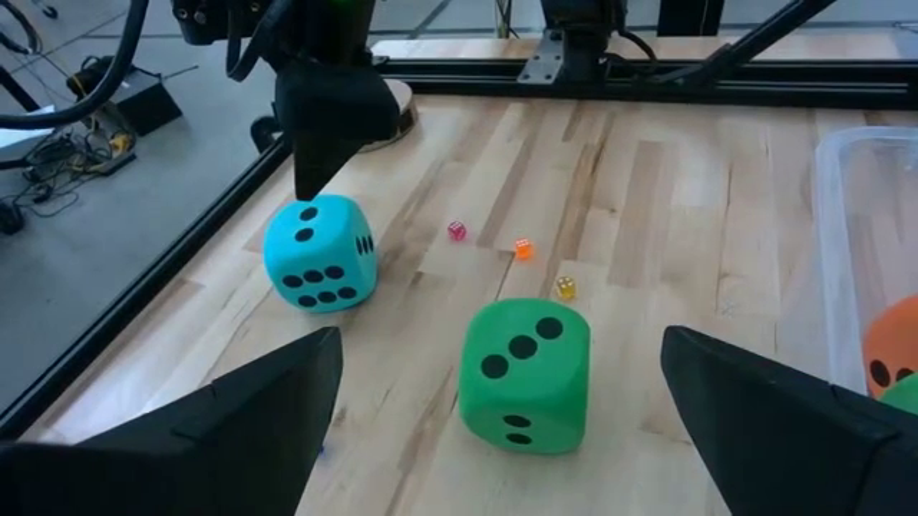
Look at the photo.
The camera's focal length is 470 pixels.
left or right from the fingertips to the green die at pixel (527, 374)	right
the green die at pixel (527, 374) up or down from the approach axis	down
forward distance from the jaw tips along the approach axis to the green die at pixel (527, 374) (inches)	5.4
